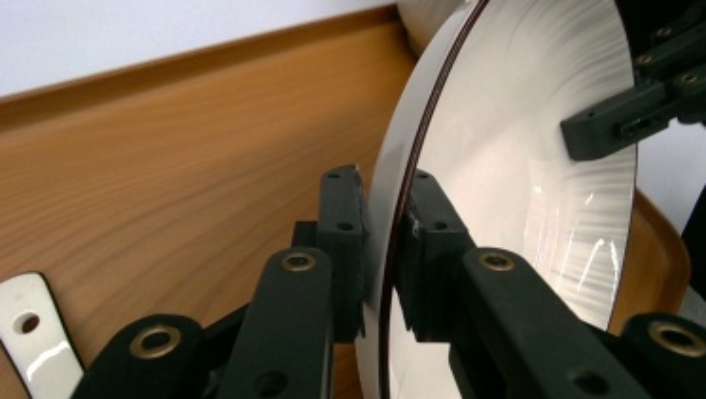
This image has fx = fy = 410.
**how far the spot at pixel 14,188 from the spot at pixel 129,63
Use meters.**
0.082 m

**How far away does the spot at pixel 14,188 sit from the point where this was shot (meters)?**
0.149 m

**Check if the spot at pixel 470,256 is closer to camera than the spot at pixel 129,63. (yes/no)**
Yes

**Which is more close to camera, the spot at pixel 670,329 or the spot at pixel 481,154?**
The spot at pixel 670,329

